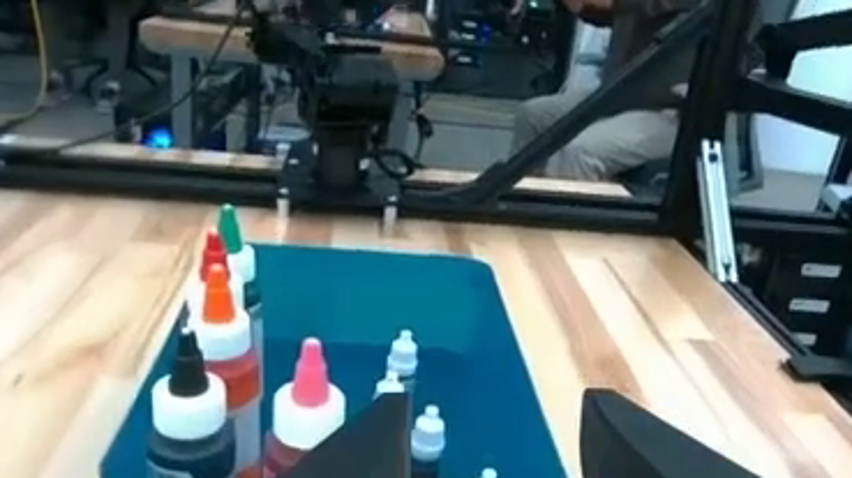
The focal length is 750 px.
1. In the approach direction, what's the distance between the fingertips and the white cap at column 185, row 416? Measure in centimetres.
15.3 cm.
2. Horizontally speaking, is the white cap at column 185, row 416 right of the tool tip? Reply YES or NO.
NO.
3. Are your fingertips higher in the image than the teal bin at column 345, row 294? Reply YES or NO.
NO.
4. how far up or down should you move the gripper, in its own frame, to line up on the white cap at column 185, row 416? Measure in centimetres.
Down: 8.3 cm.
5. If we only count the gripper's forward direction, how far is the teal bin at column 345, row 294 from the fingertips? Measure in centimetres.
39.4 cm.
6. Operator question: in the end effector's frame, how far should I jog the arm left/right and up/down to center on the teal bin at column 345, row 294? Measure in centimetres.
Left: 7.4 cm and down: 12.0 cm.
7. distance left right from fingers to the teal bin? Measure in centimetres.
Left: 7.4 cm.
